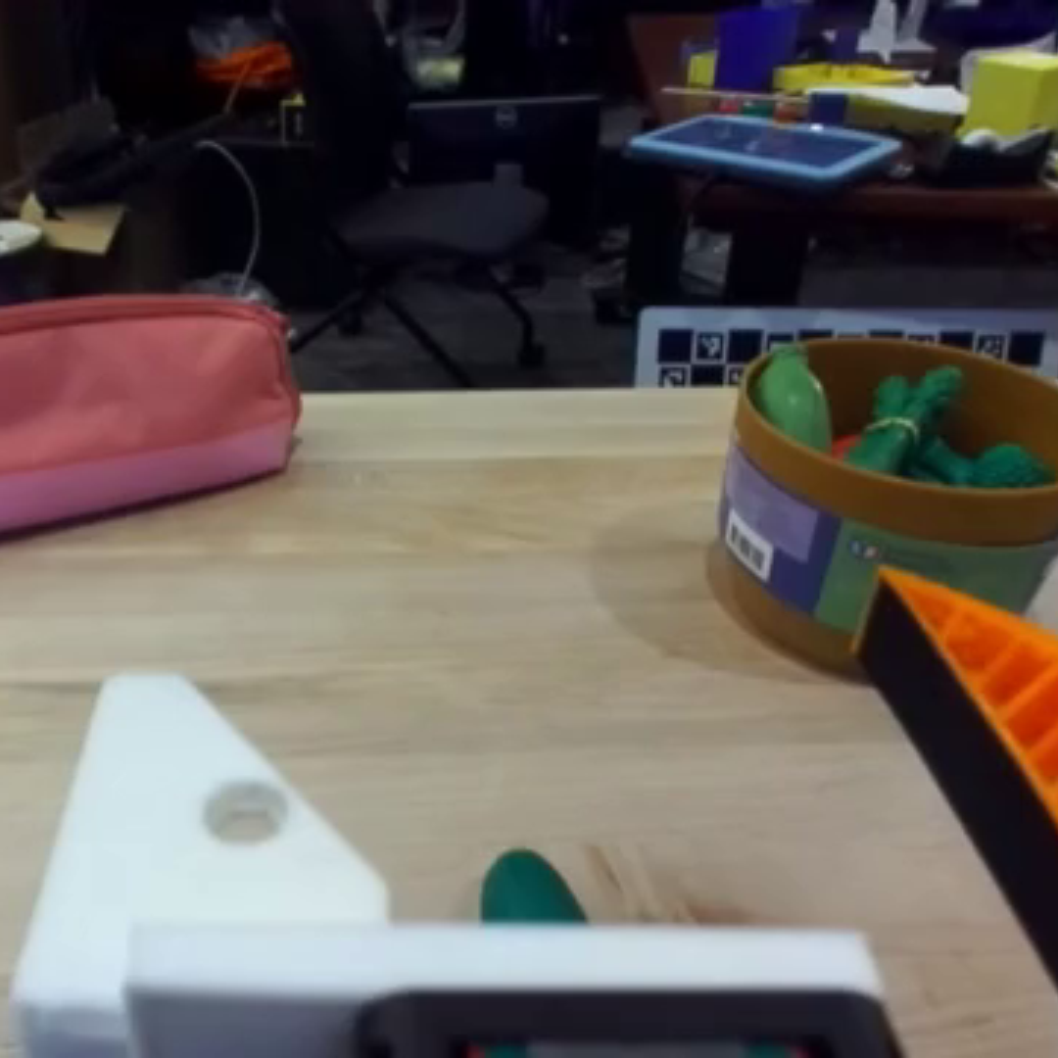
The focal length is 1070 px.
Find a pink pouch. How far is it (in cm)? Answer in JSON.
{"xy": [36, 412], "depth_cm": 53.7}
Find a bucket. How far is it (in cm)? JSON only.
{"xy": [827, 518], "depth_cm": 40.5}
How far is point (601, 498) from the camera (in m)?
0.564
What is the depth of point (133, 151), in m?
3.060
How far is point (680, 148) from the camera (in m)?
1.454
